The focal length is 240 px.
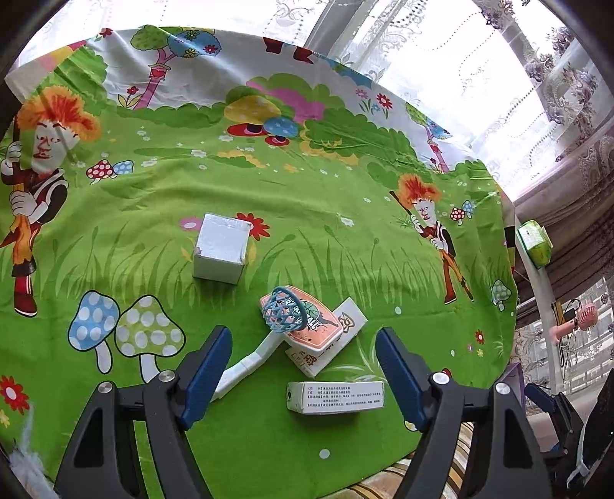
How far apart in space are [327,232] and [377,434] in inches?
8.92

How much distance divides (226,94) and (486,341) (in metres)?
0.600

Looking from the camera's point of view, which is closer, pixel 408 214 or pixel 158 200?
pixel 158 200

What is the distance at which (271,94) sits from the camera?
1.028 ft

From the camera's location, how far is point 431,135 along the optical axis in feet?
1.535

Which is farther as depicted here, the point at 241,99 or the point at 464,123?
the point at 464,123

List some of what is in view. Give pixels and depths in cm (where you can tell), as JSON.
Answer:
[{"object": "white printed carton", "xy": [336, 397], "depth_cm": 15.2}, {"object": "long white box", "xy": [347, 321]}, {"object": "blue net", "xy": [282, 313]}, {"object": "white cube box", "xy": [221, 250], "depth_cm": 16.9}, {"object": "green cartoon cloth", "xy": [307, 192], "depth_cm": 29.2}]

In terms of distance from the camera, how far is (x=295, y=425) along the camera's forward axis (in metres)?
0.160

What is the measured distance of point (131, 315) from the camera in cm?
14.5

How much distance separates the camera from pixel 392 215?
0.350 m

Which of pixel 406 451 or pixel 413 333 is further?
pixel 413 333

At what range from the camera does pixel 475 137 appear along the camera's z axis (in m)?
0.484

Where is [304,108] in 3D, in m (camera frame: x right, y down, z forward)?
(0.002, -0.268, 0.341)

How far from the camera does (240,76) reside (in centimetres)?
27.9

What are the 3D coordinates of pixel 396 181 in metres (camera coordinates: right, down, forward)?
(0.172, -0.155, 0.394)

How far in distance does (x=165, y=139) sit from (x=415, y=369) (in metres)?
0.338

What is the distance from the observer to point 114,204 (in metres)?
0.176

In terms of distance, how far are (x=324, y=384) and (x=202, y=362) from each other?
0.348ft
